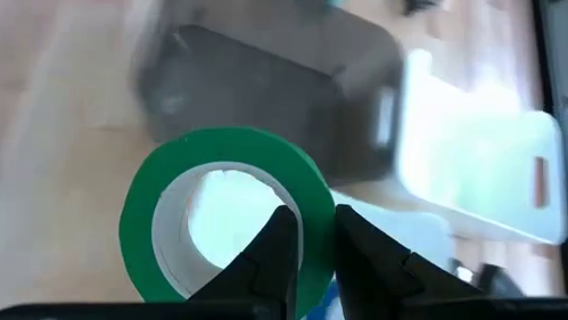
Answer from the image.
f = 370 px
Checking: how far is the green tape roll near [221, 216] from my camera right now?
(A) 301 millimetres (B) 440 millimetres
A
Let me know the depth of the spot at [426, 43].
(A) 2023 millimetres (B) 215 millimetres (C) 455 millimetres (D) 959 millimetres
C
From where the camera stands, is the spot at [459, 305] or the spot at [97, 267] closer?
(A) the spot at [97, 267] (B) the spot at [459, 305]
B
